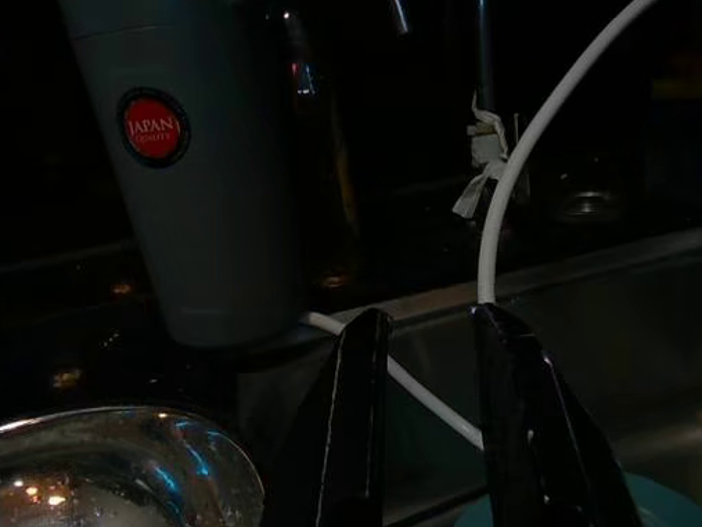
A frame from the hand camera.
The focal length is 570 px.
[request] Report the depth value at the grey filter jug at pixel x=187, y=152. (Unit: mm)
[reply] Approx. 347 mm
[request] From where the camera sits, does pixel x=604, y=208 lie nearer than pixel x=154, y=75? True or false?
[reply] False
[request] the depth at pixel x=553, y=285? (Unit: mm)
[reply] Approx. 458 mm
